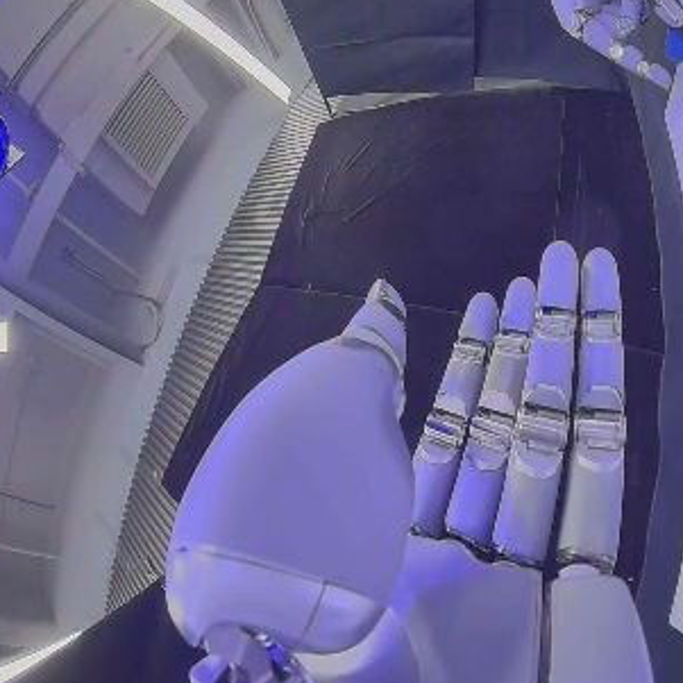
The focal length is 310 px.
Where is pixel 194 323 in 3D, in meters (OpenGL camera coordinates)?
(-0.792, 0.082, -1.555)

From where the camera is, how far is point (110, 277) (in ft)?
5.943

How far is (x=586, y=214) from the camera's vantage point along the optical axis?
60.3cm

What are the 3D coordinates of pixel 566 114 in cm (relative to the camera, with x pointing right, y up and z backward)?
(70.9, 61.1, -72.6)

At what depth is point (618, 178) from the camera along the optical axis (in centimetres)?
57.6

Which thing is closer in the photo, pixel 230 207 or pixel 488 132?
pixel 488 132

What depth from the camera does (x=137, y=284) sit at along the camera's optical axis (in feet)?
6.355

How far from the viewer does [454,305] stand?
743 millimetres

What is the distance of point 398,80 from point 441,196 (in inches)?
23.61

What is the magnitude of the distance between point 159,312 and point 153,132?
43.49 inches

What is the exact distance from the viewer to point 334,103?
1.468 metres

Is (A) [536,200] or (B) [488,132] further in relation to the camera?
(B) [488,132]

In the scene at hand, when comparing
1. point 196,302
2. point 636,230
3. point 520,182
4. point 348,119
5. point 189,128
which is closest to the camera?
point 636,230

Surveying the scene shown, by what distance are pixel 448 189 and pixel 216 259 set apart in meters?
1.304

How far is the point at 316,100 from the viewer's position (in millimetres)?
1775

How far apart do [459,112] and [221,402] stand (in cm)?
123.3

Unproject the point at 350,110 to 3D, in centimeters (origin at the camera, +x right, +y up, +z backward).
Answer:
(2.4, 90.8, -135.0)

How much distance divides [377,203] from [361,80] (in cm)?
59.6

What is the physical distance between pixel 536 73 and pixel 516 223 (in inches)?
27.38

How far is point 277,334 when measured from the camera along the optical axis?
1.072 metres

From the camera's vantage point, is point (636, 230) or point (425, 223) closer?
point (636, 230)

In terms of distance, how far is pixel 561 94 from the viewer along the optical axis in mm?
762

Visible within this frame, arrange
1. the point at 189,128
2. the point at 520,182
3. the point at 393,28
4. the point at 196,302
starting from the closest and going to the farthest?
the point at 520,182, the point at 393,28, the point at 196,302, the point at 189,128
